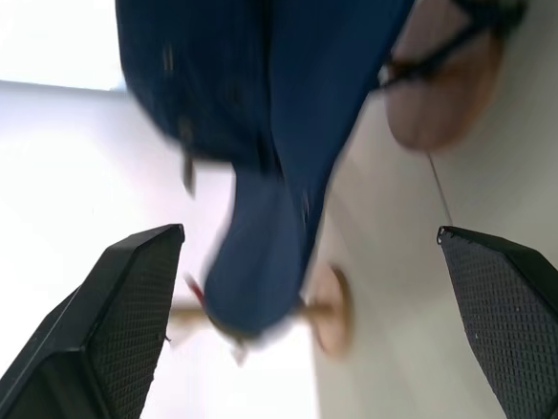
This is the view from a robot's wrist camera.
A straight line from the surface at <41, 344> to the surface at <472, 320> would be 8.9 cm long.
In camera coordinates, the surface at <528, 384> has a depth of 7.0 cm.
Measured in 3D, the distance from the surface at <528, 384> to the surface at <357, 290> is 35.6 cm.
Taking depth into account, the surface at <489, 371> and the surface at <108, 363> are 7.9 cm apart.
